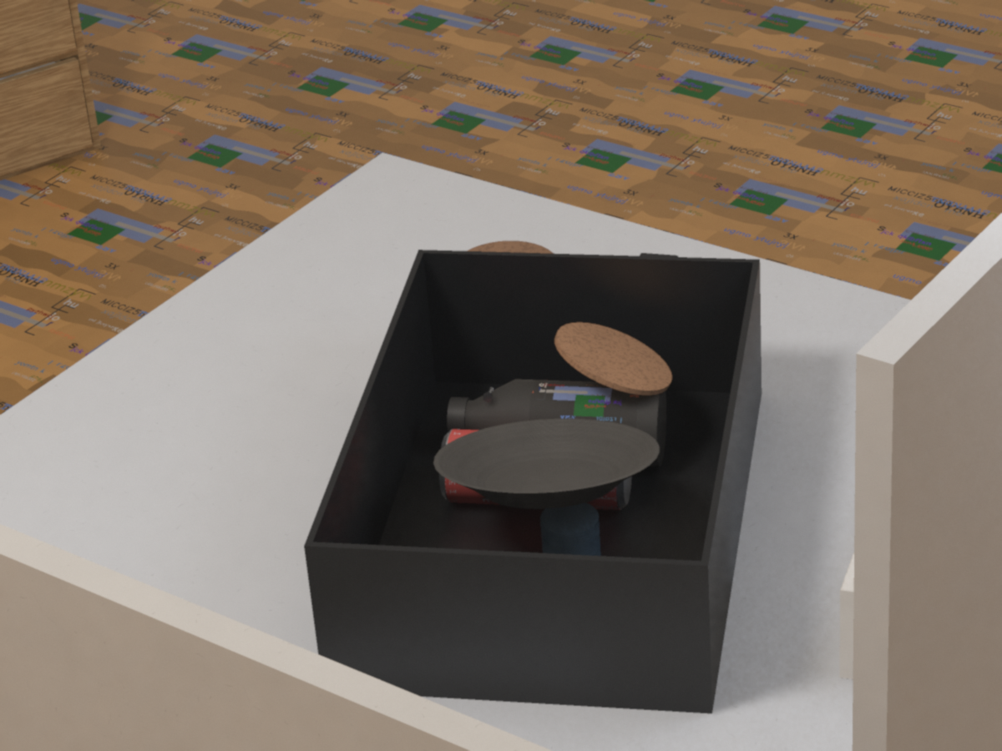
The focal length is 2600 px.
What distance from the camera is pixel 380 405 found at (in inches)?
72.77

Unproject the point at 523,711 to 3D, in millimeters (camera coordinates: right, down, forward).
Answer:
(15, 220, 1700)

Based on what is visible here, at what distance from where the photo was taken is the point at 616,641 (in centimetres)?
166.6

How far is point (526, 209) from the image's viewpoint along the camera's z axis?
2270 millimetres

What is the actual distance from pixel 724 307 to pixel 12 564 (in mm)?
726

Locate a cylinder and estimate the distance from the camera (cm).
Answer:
[571,530], 180.4 cm

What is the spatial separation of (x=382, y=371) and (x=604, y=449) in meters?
0.168

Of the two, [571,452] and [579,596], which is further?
[571,452]

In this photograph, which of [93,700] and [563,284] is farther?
[563,284]

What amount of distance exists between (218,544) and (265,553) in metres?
0.038

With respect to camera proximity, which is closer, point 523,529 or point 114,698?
point 114,698

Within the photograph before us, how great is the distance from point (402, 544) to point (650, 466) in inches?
7.84

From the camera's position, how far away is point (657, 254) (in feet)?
6.983

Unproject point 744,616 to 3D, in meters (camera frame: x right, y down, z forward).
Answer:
(0.166, 0.164, 1.769)

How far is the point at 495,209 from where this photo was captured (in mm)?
2272

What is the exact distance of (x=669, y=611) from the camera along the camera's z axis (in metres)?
1.645

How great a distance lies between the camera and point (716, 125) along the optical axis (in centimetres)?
373.0

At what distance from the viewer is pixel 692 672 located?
5.477 feet
